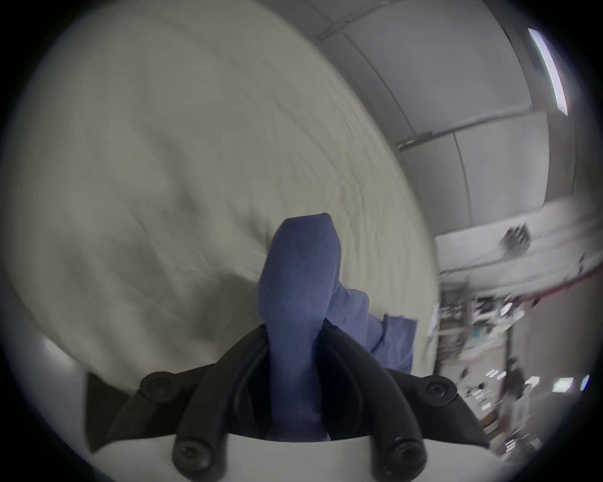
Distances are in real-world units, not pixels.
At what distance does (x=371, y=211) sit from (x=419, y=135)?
47.53 inches

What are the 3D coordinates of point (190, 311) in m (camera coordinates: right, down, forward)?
(-0.092, 0.058, 0.122)

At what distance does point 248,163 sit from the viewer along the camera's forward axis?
0.597 feet

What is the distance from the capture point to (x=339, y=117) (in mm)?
353

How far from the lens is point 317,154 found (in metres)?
0.26

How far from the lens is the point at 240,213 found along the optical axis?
0.554 ft

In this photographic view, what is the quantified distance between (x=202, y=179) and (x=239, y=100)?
0.13 metres

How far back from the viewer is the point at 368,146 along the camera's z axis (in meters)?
0.44

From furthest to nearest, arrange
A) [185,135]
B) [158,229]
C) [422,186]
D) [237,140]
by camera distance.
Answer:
[422,186], [237,140], [185,135], [158,229]

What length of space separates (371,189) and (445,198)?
4.933 ft

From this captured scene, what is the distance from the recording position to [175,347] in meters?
0.10

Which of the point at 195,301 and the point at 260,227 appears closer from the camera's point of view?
the point at 195,301

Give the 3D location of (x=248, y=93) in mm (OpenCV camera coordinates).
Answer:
(-75, -211, 189)

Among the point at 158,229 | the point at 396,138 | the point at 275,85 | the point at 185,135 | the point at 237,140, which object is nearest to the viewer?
the point at 158,229

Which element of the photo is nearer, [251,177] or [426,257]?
[251,177]

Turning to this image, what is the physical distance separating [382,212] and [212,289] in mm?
392

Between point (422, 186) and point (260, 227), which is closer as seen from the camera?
point (260, 227)

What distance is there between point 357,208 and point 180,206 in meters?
0.28

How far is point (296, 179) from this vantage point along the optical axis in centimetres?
22.7

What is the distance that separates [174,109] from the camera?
0.12 m

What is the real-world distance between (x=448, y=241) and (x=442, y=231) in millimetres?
791

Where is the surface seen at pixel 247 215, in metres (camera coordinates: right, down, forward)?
(-0.055, -0.027, 0.173)

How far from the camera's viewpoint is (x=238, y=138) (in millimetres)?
176
